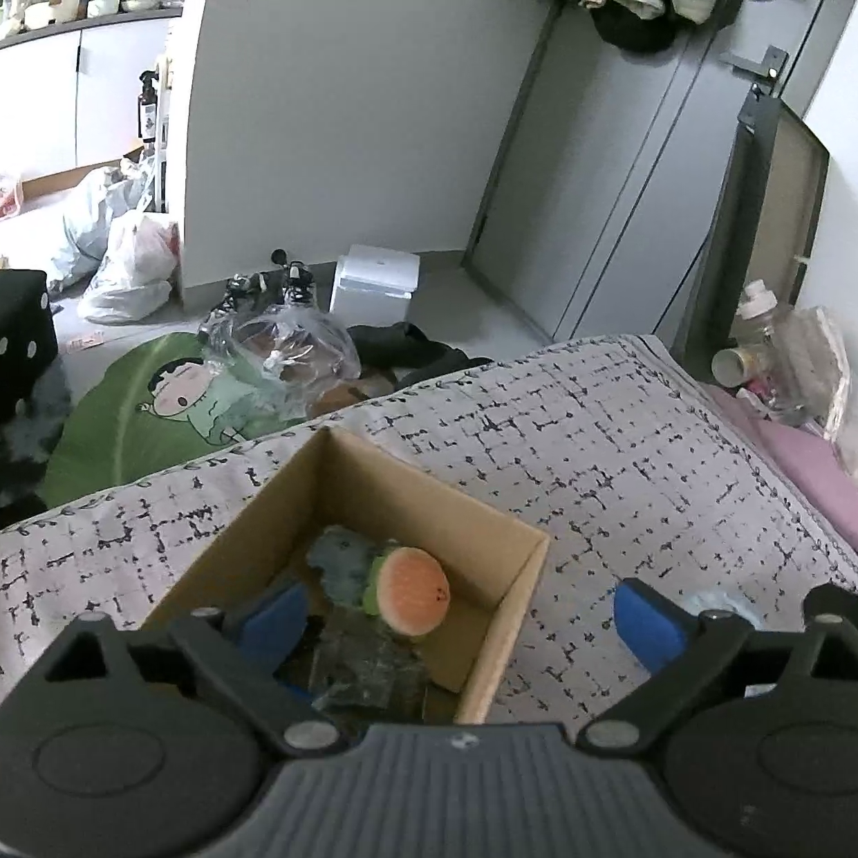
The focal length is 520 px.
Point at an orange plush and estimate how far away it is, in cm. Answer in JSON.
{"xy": [411, 589], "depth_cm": 29.7}
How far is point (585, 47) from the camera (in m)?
0.990
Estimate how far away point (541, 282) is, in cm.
140.1
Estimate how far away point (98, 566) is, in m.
0.274
